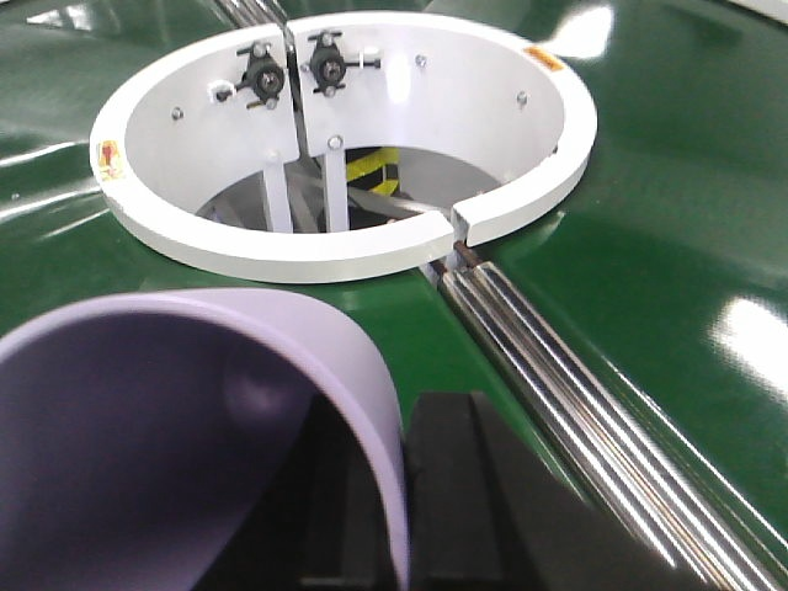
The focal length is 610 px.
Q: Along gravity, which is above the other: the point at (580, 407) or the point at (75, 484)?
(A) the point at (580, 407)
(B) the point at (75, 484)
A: (B)
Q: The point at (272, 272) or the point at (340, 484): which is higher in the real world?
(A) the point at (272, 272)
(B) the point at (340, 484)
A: (B)
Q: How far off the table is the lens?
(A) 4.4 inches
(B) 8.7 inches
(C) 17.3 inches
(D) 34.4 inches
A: (C)
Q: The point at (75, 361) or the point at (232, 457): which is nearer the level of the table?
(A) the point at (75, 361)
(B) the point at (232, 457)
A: (B)
